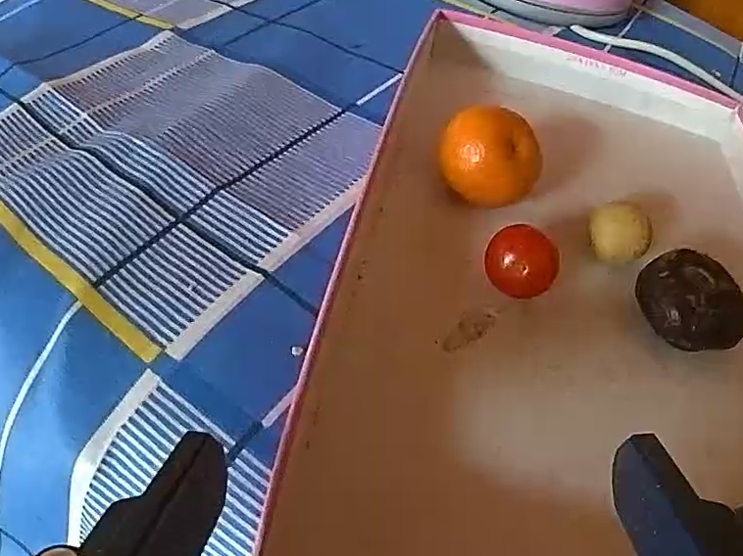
Rotate the picture 270 degrees clockwise. Does the red tomato seen at (521, 261) end up above or below the dark wrinkled fruit seen at (693, 299)?

below

Which of the red tomato seen at (521, 261) or the dark wrinkled fruit seen at (693, 299) would come nearer the other if slid leftward in the camera's view?

the dark wrinkled fruit

As a diptych made by cutting this image in two, which panel shows the pale small fruit seen at (619, 232), left or right?

right

